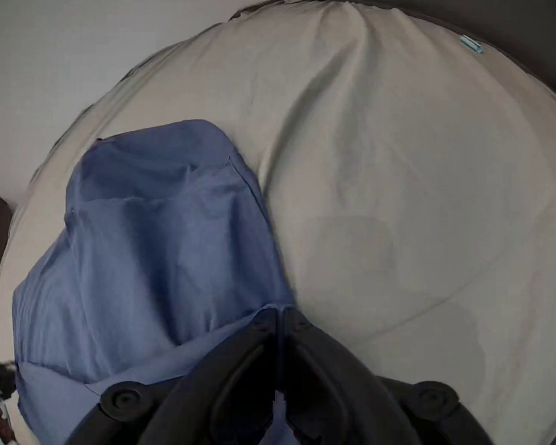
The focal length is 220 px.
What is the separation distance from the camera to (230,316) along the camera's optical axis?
4.71 inches

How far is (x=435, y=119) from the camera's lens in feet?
0.447

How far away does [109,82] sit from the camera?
26.06 inches

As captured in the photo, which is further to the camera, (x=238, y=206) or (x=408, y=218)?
(x=238, y=206)

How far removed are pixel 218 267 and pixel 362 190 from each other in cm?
10.3

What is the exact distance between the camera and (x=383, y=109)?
153 millimetres

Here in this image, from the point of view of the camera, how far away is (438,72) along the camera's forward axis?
16.2 centimetres

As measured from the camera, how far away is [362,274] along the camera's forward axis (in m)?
0.108

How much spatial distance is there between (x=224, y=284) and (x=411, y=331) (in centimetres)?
11.0

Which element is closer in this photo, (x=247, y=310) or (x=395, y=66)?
(x=247, y=310)

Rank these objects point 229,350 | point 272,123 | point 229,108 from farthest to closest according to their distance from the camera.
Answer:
1. point 229,108
2. point 272,123
3. point 229,350

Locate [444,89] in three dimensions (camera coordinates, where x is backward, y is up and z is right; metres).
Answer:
(-0.149, 0.136, 0.170)

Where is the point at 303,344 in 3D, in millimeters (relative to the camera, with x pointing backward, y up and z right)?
(-73, -46, 10)

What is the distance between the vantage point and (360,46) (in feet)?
0.702

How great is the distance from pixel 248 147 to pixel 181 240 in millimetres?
91

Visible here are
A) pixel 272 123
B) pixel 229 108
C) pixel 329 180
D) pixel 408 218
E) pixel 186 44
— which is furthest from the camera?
pixel 186 44

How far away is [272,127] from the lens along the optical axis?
0.174 metres

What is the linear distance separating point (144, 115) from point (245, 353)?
0.383 metres

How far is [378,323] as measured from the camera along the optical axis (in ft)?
0.311

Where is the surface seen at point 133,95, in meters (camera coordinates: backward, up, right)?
(-0.399, 0.319, -0.362)

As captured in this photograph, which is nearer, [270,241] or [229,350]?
[229,350]

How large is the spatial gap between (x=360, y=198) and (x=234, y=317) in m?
0.105

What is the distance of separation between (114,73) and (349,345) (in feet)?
3.980
